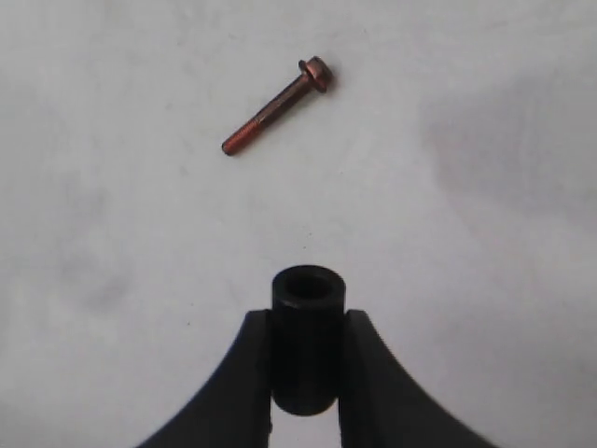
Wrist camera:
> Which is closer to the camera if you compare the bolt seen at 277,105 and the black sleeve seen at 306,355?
The black sleeve.
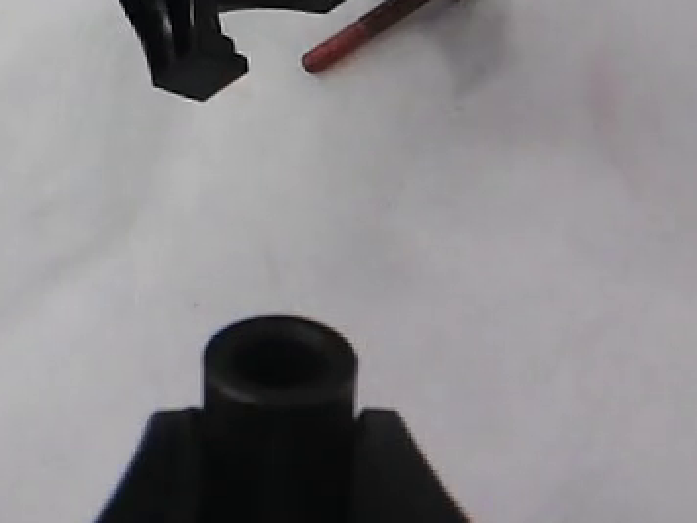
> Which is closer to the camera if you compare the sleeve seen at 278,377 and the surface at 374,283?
The sleeve seen at 278,377.
